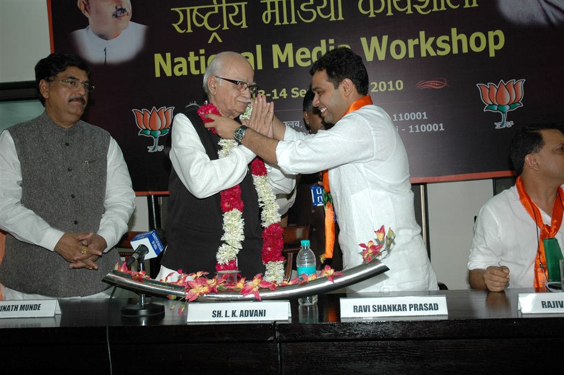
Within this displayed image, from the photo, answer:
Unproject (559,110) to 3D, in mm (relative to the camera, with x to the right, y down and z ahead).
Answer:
(1984, -551, 3838)

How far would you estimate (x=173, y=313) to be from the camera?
195cm

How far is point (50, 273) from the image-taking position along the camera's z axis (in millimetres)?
2729

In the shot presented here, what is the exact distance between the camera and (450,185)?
4.37 m

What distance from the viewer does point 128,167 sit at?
14.2 feet

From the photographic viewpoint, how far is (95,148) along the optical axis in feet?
9.78

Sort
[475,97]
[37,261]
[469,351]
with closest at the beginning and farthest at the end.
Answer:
[469,351]
[37,261]
[475,97]

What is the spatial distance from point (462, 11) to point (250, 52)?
1.61 m

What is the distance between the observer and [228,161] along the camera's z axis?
2.33 m

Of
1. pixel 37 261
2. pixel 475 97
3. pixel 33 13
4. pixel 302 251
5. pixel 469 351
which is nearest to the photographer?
pixel 469 351

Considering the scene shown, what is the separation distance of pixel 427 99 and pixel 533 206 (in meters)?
1.45

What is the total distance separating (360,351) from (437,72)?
2.87 metres

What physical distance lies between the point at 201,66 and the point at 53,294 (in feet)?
7.12

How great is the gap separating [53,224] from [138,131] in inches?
65.8

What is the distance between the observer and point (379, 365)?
1642 mm

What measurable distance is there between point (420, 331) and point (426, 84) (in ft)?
9.09

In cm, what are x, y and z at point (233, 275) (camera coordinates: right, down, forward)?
(-18, 33, 202)

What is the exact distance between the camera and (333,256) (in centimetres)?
380

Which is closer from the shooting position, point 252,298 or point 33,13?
point 252,298

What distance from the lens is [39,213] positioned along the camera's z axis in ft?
9.08

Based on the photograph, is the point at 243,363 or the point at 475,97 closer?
the point at 243,363

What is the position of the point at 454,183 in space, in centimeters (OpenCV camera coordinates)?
(141, -4, 438)

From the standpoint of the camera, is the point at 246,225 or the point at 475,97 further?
the point at 475,97
